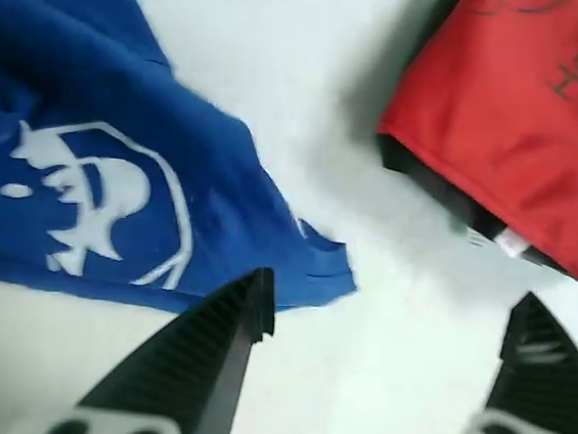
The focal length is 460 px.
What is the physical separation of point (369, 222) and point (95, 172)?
0.158 m

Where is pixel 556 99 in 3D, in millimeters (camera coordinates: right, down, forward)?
(143, -63, 246)

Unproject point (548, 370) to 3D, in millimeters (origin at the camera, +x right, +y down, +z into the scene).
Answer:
(52, 31, 91)

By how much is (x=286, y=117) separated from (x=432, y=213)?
0.356 ft

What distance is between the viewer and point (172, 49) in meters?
0.264

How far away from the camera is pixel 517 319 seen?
0.359ft

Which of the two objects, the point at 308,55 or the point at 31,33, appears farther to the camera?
the point at 308,55

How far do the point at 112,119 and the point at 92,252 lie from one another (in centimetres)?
6.9

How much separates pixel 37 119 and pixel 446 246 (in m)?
0.245

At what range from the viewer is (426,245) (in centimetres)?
28.6

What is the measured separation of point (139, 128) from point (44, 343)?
124mm

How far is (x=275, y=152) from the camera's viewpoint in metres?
0.272

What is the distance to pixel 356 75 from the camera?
282 millimetres

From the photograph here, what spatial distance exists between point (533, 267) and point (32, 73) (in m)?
0.312

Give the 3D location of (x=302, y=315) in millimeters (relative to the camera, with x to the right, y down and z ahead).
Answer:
(8, 58, 272)

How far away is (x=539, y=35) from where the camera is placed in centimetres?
25.1

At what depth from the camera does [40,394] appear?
246mm

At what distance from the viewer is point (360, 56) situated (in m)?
0.283

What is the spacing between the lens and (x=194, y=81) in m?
0.265

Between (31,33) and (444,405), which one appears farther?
(444,405)

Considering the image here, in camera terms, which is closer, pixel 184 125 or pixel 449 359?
pixel 184 125
